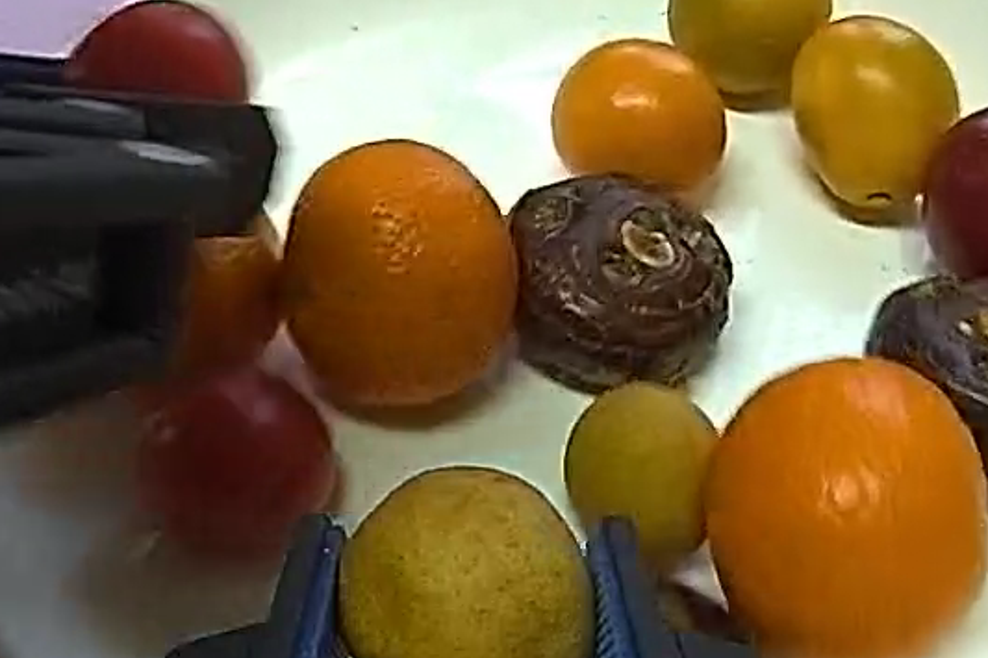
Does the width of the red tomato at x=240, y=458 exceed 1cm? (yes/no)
Yes.
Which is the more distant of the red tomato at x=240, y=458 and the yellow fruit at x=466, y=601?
The red tomato.
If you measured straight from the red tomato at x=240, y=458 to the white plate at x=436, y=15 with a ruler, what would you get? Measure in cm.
Around 15cm.
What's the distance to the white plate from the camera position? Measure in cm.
Around 28cm.
